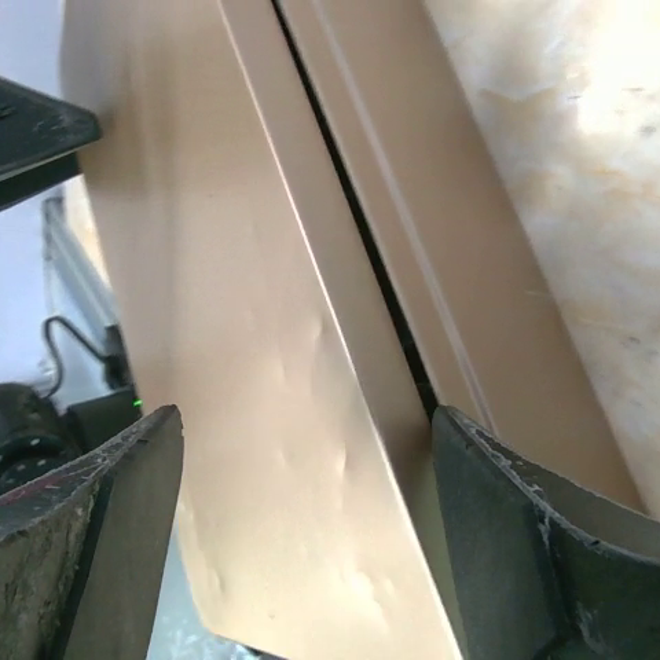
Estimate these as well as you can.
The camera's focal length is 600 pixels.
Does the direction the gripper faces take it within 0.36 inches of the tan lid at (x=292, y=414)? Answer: No.
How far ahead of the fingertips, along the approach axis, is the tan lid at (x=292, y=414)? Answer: 0.5 inches.
